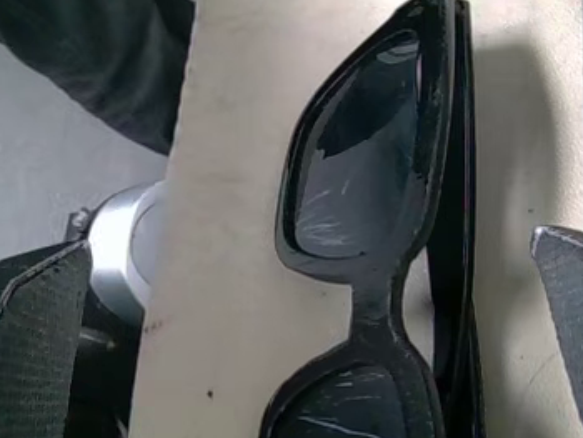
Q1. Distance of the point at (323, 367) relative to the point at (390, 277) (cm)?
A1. approximately 2.1cm

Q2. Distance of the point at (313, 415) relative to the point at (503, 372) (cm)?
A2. approximately 3.7cm

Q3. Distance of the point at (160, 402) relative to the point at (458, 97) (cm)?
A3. approximately 10.2cm

